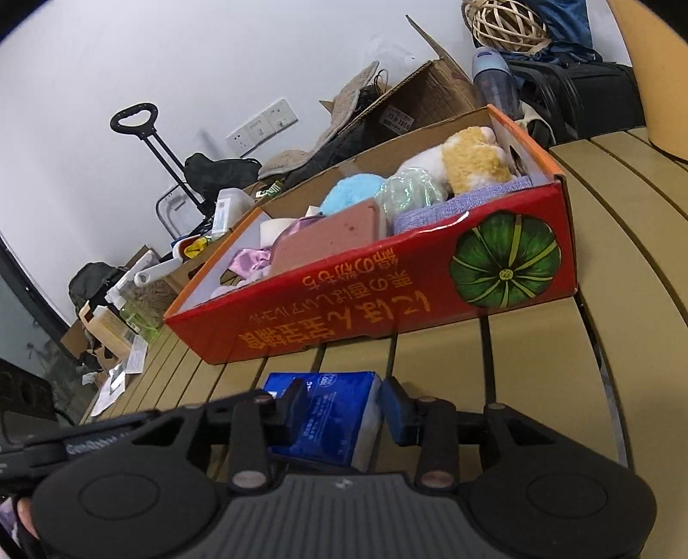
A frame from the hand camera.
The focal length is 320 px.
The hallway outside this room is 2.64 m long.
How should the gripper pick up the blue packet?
Close the jaws gently on its opposite sides so that it isn't crushed, then lift it straight up.
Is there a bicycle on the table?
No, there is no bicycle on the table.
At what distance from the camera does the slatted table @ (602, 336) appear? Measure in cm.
11.8 centimeters
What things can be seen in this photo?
Gripper, red box of soft items, blue packet, slatted table, bottles, bags, wall sockets
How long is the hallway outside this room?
2.64 m
